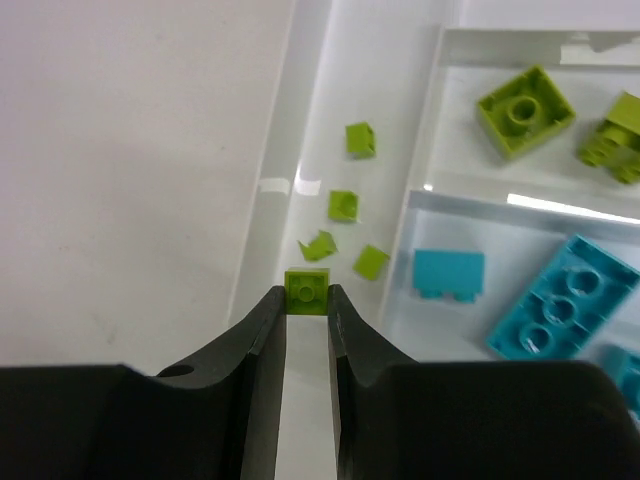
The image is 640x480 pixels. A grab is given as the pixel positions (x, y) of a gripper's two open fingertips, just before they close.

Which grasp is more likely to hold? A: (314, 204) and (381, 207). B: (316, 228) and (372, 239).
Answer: A

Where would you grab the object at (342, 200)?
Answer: [[318, 205], [375, 209]]

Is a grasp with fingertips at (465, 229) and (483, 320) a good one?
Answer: Yes

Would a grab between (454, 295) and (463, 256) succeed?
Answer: No

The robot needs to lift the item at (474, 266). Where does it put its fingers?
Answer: [[449, 319], [453, 232]]

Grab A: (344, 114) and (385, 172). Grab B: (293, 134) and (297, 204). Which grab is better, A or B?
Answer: A

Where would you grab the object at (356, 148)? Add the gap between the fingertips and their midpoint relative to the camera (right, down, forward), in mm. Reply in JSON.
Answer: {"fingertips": [[335, 149], [393, 137]], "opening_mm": 36, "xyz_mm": [25, -58, 232]}

